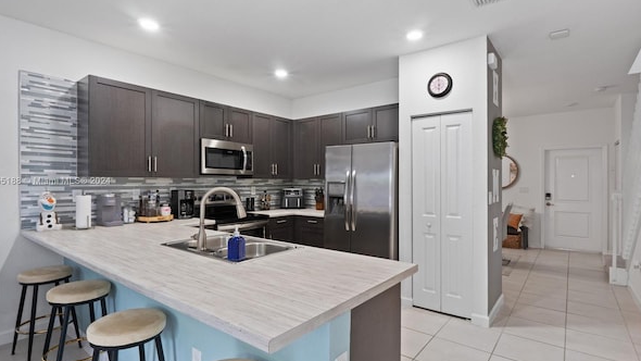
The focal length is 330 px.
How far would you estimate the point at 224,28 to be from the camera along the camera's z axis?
2920 mm

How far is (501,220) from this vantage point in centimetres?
368

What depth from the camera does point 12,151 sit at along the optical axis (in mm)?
2727

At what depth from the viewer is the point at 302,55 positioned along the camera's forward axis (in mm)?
3545

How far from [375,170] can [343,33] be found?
1.41m

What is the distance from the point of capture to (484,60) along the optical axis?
301cm

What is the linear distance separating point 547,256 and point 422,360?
4.66m

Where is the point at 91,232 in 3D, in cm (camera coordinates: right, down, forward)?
(-191, 43, 272)

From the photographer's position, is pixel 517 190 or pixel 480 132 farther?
pixel 517 190

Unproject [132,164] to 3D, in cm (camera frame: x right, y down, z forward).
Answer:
(-183, -15, 316)

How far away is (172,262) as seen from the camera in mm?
1731

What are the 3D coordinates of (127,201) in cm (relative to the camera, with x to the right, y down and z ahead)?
(-203, 22, 344)

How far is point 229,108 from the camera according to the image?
4120 mm

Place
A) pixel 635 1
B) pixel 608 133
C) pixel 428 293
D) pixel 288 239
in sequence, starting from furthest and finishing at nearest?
pixel 608 133 → pixel 288 239 → pixel 428 293 → pixel 635 1

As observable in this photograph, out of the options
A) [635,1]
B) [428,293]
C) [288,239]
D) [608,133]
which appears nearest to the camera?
[635,1]

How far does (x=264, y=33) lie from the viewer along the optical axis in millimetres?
3007

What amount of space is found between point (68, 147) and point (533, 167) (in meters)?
7.45

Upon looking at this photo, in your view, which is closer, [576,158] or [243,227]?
[243,227]

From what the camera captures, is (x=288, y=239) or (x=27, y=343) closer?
(x=27, y=343)

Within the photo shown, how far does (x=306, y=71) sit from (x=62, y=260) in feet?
10.5

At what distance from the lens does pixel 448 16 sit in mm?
2682

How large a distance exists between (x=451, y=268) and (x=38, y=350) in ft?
11.9

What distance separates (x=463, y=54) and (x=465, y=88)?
0.32 m
